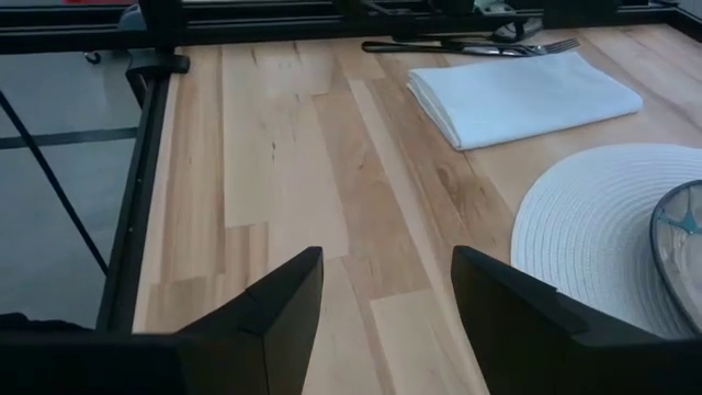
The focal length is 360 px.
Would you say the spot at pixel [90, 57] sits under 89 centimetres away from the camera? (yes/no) No.
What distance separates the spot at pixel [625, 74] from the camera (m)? 0.440
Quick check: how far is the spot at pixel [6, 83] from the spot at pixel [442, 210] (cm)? 216.2
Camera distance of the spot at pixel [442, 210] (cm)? 27.8
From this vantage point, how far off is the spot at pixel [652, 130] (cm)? 36.8
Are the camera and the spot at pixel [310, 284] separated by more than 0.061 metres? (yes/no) Yes.
